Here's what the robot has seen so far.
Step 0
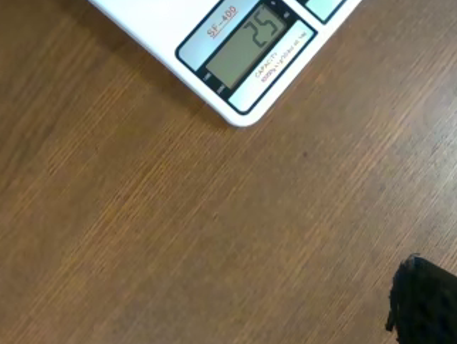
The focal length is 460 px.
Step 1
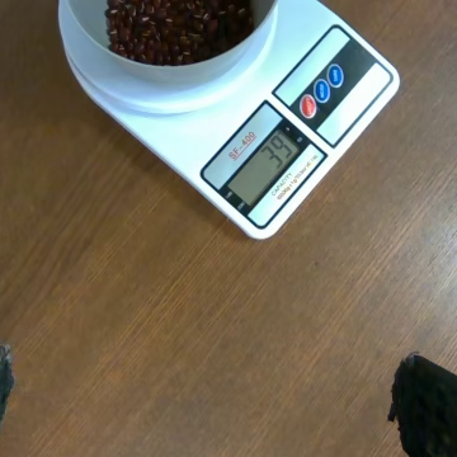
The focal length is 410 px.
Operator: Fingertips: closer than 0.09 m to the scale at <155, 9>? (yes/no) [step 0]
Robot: No
